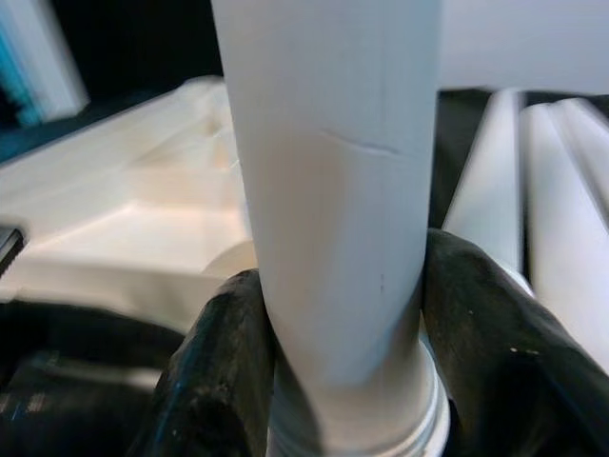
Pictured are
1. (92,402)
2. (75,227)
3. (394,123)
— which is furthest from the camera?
(75,227)

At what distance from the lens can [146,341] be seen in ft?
0.391

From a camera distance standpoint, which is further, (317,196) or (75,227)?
(75,227)

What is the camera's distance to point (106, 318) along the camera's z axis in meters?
0.120

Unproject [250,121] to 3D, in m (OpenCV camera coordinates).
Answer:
(-0.010, -0.017, 0.063)

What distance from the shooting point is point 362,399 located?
0.262 ft

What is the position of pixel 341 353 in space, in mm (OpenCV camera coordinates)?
(6, 25, 75)

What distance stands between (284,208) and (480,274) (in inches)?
1.45

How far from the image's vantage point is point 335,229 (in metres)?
0.065

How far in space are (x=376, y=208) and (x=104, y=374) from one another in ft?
0.325

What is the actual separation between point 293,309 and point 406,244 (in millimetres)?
25

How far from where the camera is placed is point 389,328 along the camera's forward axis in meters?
0.076

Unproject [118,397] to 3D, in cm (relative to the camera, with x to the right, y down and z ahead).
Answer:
(-5.5, 5.0, 10.8)

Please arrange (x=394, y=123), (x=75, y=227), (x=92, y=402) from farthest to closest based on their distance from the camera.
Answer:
(x=75, y=227)
(x=92, y=402)
(x=394, y=123)

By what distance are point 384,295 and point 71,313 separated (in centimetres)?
10.1

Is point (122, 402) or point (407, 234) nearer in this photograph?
point (407, 234)

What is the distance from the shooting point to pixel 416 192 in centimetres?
6.6

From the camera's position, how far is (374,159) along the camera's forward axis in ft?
0.201

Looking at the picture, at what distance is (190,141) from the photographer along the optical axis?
322mm

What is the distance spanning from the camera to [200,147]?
31.4 centimetres

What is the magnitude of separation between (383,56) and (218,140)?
28.1cm

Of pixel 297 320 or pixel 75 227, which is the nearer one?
pixel 297 320

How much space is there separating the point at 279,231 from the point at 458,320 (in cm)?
3.5
